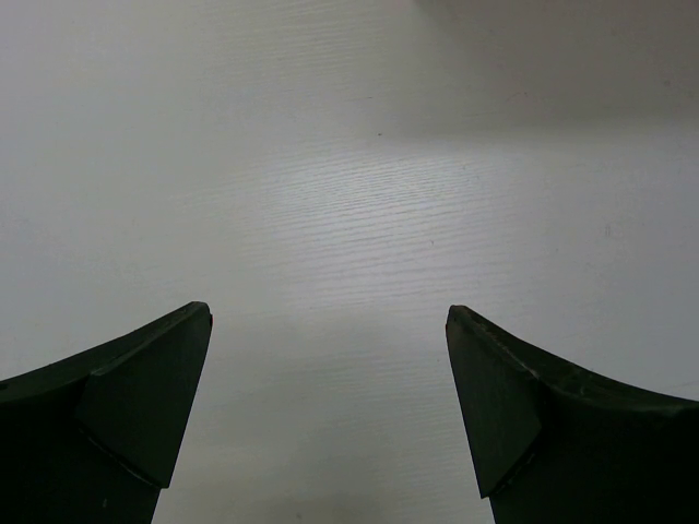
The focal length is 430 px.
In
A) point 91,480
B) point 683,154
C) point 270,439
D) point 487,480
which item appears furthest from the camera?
point 683,154

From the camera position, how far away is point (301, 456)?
279 millimetres

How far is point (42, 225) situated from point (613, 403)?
13.83 inches

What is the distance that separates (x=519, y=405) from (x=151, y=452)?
89 millimetres

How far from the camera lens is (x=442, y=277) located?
0.959 feet

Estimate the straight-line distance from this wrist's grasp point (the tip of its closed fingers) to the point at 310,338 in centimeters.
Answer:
14.3

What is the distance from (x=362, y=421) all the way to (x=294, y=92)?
236 millimetres

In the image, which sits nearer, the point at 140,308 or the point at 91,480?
the point at 91,480

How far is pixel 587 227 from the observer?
0.30 metres

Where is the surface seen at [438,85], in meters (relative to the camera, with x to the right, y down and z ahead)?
(0.071, -0.131, 0.310)

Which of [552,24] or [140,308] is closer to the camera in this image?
[140,308]

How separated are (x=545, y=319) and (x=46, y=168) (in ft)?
1.21

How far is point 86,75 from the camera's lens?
1.036 feet

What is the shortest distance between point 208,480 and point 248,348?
0.09m

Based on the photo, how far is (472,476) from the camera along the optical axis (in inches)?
10.86

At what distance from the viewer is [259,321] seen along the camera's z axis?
29.1cm

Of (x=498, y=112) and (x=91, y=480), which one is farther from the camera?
(x=498, y=112)

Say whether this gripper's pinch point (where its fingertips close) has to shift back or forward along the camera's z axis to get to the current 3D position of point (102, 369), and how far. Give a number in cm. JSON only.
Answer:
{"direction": "back", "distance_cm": 6.1}

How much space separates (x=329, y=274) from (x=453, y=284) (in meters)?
0.09

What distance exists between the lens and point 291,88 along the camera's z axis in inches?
12.27

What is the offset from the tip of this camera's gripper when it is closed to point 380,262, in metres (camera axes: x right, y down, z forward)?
(0.032, -0.019, 0.145)

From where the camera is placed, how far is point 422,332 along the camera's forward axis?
288mm

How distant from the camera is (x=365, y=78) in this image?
31.2cm

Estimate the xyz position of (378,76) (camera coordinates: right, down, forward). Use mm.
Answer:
(27, -138, 312)

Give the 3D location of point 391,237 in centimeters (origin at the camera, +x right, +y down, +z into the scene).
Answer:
(3.5, -2.0, 29.7)

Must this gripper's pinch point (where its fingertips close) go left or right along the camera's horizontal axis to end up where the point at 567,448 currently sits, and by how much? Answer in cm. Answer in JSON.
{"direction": "right", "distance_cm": 4.2}

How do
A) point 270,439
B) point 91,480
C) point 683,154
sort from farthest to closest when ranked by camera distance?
point 683,154 → point 270,439 → point 91,480
